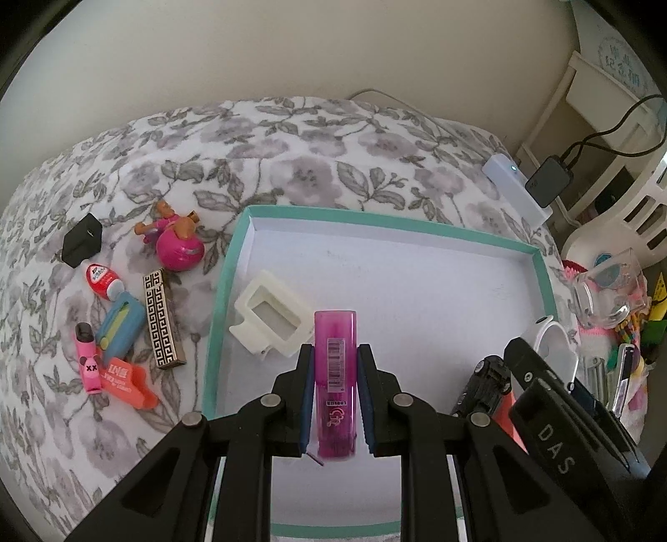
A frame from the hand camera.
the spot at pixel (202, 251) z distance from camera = 19.4 cm.
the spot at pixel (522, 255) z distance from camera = 22.0 cm.
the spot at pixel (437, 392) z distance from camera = 17.1 cm.
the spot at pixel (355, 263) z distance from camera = 20.8 cm.
